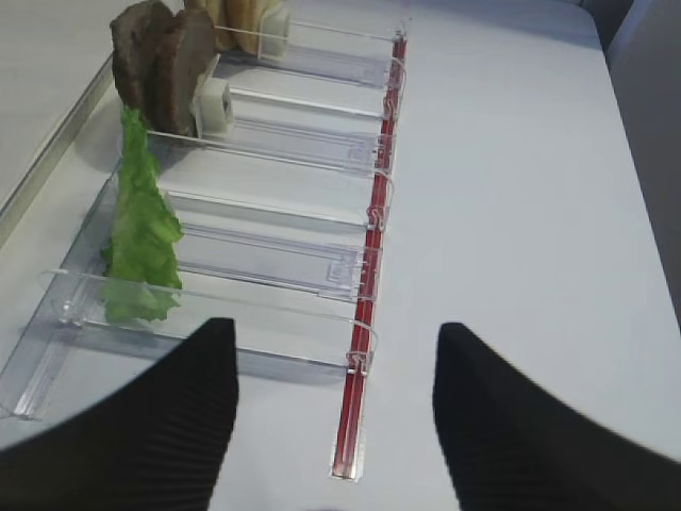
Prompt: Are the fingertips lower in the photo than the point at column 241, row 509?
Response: no

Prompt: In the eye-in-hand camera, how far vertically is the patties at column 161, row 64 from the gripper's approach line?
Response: 0.050 m up

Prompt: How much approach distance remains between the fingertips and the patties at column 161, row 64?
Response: 0.226 m

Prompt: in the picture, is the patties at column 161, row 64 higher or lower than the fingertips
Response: higher

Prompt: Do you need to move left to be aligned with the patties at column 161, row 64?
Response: yes

